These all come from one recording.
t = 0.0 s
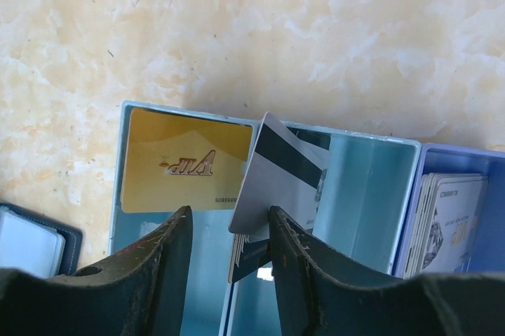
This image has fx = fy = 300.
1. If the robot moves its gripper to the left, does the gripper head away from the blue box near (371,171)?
yes
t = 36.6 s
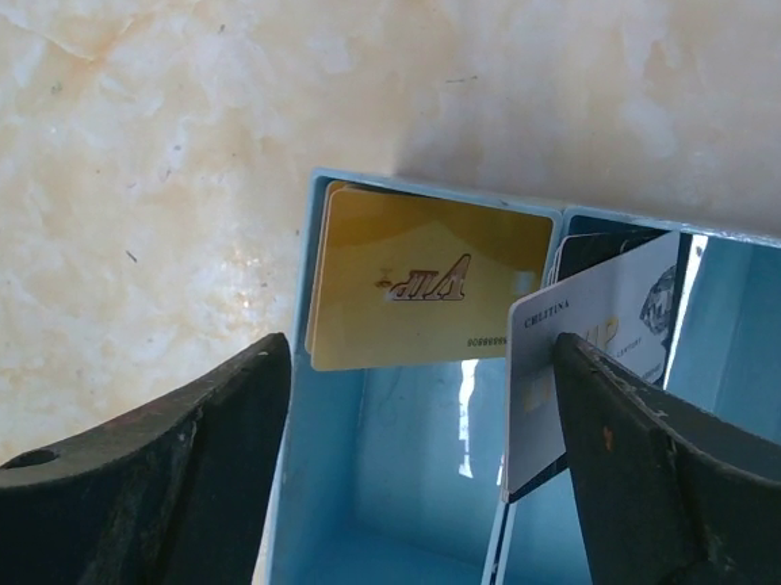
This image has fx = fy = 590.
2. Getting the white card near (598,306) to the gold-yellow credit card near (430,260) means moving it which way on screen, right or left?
left
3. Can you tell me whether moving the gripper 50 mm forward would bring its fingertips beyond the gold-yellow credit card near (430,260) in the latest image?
yes
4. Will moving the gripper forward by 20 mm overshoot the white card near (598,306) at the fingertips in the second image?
yes
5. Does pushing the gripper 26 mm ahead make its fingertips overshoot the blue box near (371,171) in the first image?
no
